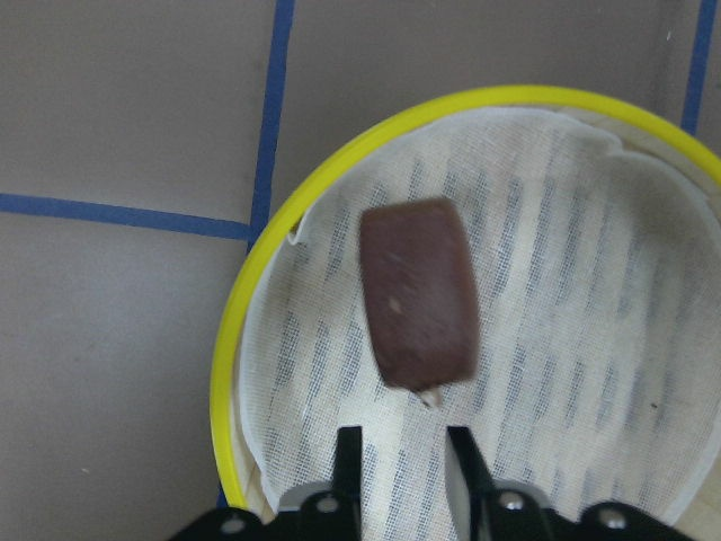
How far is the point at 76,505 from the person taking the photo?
0.300 m

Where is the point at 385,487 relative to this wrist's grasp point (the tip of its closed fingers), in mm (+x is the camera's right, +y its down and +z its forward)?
(-3, 36, 66)

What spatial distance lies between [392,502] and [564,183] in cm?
15.6

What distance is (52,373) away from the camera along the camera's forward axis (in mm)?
293

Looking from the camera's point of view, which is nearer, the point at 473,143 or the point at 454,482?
the point at 454,482

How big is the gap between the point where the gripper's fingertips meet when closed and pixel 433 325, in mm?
50

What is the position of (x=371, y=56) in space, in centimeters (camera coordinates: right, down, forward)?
(0.3, -11.9, 29.1)

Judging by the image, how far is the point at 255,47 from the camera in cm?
28.6

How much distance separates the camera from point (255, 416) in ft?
0.670

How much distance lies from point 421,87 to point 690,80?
0.160 m

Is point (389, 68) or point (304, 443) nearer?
point (304, 443)

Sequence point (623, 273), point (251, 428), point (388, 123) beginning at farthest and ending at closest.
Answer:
point (623, 273), point (251, 428), point (388, 123)

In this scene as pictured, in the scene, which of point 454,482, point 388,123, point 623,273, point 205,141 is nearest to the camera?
point 454,482

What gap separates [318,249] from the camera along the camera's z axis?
8.34 inches

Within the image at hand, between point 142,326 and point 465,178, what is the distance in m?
0.198

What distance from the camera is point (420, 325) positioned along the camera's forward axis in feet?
0.623

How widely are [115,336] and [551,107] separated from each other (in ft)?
0.828

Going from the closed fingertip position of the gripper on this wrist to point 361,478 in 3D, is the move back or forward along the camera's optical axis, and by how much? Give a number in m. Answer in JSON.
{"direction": "back", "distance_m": 0.030}

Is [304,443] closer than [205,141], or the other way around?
[304,443]

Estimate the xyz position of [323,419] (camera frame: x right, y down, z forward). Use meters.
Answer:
(-0.018, 0.064, 0.221)

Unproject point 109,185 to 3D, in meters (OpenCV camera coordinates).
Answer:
(-0.141, -0.046, 0.287)

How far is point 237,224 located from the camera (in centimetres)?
29.3

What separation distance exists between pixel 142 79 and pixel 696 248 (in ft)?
0.936

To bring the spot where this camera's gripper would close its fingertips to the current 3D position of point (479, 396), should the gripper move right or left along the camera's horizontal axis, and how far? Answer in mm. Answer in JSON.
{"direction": "right", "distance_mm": 38}

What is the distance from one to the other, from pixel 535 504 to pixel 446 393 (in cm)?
11.2

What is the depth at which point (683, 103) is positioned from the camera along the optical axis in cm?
30.7

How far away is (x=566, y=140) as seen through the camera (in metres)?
0.212
